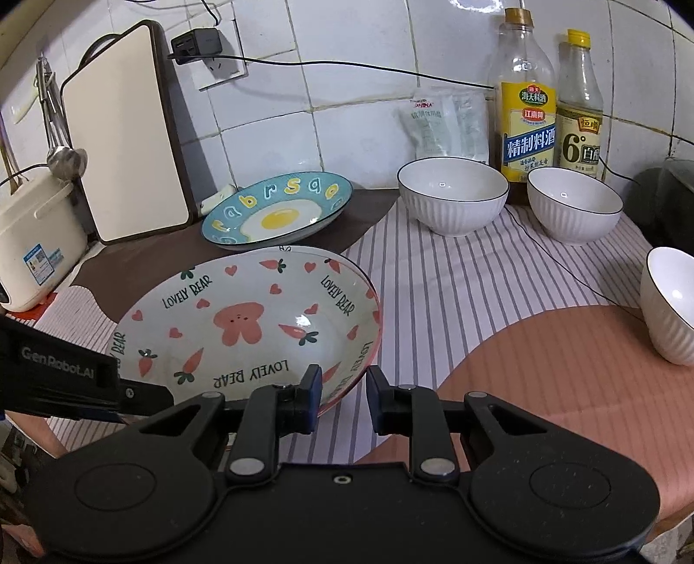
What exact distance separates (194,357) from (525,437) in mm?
214

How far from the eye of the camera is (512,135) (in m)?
0.309

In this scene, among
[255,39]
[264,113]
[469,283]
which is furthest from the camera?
[264,113]

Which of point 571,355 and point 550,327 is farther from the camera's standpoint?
point 550,327

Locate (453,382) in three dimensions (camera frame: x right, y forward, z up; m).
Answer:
(0.074, 0.202, -0.055)

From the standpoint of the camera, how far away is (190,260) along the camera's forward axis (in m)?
0.386

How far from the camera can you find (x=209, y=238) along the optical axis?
36.2 cm

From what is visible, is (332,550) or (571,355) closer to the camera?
(332,550)

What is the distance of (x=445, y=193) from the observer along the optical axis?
0.348 m

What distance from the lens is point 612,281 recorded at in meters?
0.236

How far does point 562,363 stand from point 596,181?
0.256 metres

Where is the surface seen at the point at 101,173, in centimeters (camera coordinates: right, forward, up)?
(-44.0, 43.5, 23.3)

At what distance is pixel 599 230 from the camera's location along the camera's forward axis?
243mm

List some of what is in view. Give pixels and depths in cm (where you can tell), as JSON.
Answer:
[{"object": "rice cooker", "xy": [34, 251]}, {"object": "plastic pouch", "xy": [446, 126], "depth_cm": 35.2}, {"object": "cutting board", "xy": [126, 129], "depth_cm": 38.4}, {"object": "thin cable", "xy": [560, 264]}, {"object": "blue fried-egg plate", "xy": [277, 208], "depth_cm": 43.6}]

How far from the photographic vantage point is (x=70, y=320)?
0.348 m

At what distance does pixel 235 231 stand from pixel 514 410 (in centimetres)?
40.1

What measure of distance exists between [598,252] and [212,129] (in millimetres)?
552

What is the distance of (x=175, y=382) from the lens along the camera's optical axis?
19.7 cm
